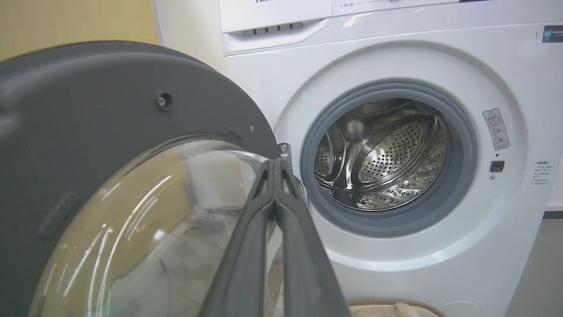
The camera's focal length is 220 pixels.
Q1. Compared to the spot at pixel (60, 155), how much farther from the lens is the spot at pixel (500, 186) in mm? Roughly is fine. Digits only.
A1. 265

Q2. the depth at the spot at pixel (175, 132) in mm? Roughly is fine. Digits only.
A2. 207

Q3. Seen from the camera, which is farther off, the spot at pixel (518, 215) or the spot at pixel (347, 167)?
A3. spot at pixel (347, 167)

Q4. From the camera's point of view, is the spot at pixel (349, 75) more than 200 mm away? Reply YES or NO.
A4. YES

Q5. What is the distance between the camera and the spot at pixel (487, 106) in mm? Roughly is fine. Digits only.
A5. 361

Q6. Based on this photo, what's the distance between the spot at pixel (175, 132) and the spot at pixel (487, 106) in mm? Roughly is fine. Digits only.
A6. 492

